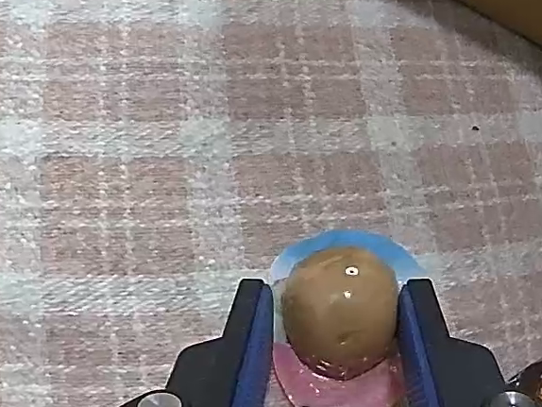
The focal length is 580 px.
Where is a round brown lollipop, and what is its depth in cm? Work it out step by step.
Pixel: (338, 301)
Edge pixels: (338, 246), (338, 379)
Apparent size = 379 − 246 = 133 px
Physical size ≈ 2.9 cm
Depth = focal length × physical size / apparent size = 580 × 2.9 / 133 = 12.6 cm
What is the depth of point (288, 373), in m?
0.121
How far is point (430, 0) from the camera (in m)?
0.176
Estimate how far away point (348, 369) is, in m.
0.119
